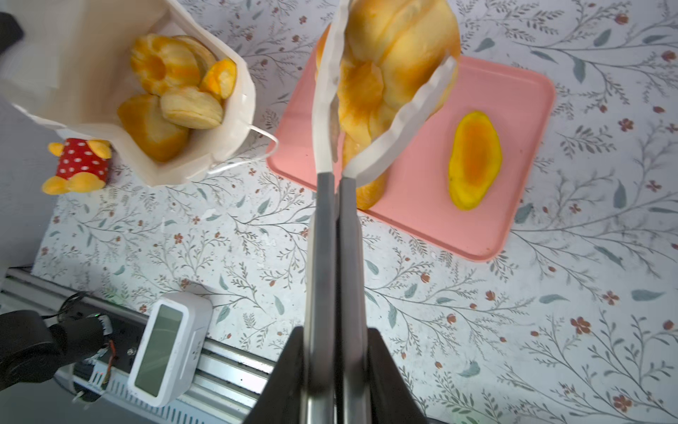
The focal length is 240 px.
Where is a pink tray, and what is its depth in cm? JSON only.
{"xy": [512, 93], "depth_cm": 34.6}
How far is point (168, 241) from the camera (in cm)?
44.0
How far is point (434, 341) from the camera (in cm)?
31.4
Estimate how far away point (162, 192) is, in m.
0.465
